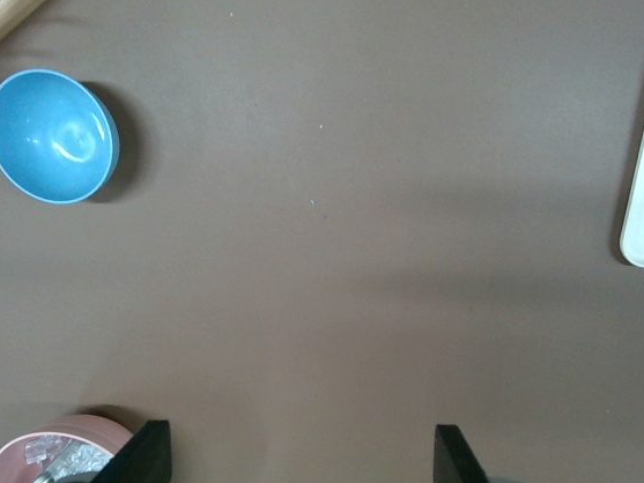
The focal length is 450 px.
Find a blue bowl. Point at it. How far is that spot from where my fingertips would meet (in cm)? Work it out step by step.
Where the fingertips would meet: at (303, 448), depth ≈ 16.4 cm
Blue bowl: at (52, 134), depth ≈ 50.5 cm
Ahead = object depth - fingertip depth = 50.5 - 16.4 = 34.1 cm
Right of the fingertips ≈ -30.8 cm
Down from the fingertips ≈ -22.7 cm
Total distance = sqrt(ahead^2 + right^2 + down^2) = sqrt(34.1^2 + (-30.8)^2 + (-22.7)^2) = 51.3 cm
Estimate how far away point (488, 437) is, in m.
0.616
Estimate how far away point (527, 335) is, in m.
0.573
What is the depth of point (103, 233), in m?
0.553
